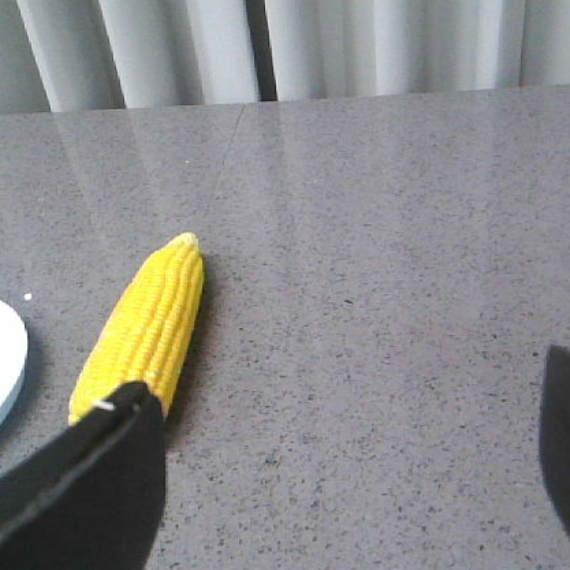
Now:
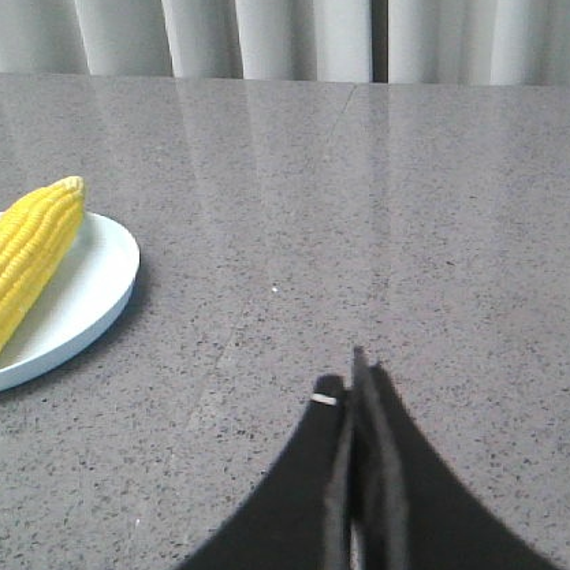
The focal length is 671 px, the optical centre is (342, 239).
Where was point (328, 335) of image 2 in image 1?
[233, 398]
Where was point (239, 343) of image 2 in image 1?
hidden
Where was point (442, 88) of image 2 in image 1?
[330, 103]
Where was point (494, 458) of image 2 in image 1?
[401, 511]
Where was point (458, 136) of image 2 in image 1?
[349, 156]
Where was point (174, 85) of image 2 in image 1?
[52, 122]
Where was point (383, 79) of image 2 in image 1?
[272, 98]
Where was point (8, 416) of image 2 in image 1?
out of view
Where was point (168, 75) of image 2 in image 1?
[45, 111]
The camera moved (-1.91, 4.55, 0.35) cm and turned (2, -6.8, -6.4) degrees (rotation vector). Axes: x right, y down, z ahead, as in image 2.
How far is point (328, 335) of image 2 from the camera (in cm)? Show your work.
In image 1: (233, 398)
Lens distortion: small
Without the rotation = (233, 398) rotated by (-2, 6.8, 6.4) degrees = (295, 412)
Disparity in y = 412 - 335 = 77 px
Pixels from centre = 412 - 239 = 173 px
Depth = (focal length * move down - pixels from centre * move ahead) / disparity = (671 * 4.55 - 173 * 0.35) / 77 = (3053.05 - 60.55) / 77 = 2992.5 / 77 = 38.9 cm
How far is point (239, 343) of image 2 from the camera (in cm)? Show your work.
In image 1: hidden, so can't triangulate
Estimated depth ~ 38.8 cm
